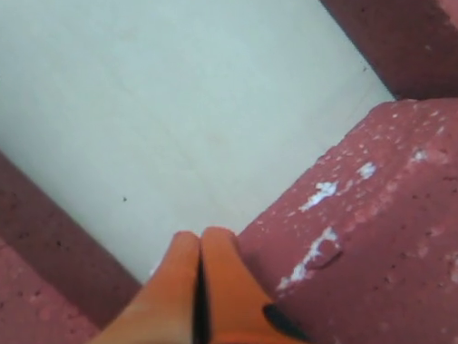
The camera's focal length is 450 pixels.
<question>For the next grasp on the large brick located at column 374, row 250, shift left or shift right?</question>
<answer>Right!</answer>
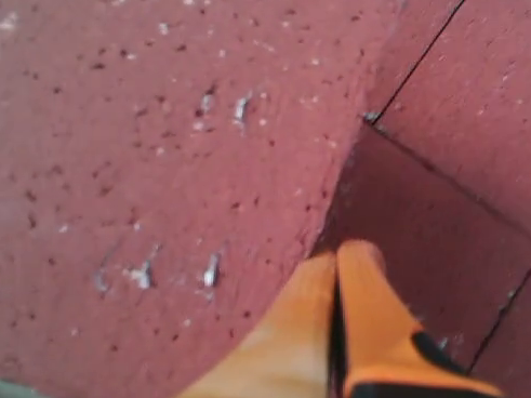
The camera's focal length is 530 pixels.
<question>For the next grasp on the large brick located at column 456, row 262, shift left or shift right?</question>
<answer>Right!</answer>
